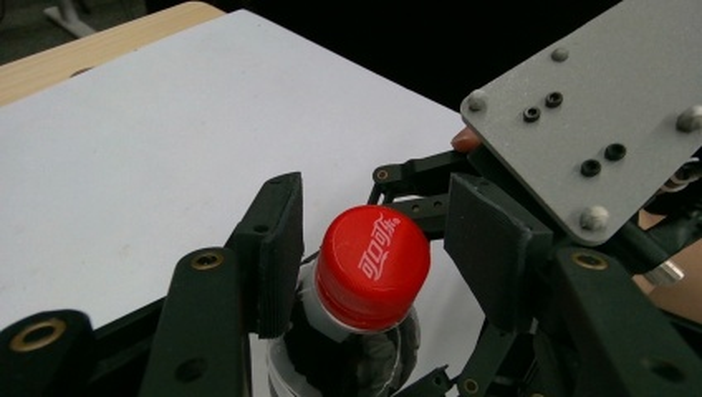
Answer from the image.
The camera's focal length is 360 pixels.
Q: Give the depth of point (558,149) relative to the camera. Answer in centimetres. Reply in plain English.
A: Looks like 10.6 cm.
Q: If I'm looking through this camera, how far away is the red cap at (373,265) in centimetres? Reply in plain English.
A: About 8.8 cm.
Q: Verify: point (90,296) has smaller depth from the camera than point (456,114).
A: Yes
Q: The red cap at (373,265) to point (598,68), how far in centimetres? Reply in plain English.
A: About 9.1 cm apart.
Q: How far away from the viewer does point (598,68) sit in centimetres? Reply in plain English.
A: It's roughly 10.8 cm from the lens.
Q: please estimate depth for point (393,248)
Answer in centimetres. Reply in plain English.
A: It's 9.2 cm away.
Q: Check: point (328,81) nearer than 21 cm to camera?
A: No
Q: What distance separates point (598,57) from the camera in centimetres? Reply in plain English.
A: Maybe 10.8 cm.
